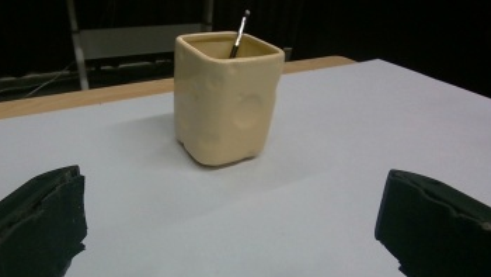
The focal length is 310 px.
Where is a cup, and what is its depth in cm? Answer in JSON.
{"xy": [225, 87], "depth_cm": 25.4}
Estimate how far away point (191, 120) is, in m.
0.29
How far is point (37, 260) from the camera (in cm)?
6.7
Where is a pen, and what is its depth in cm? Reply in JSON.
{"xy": [240, 34], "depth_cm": 31.2}
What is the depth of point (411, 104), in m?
0.48
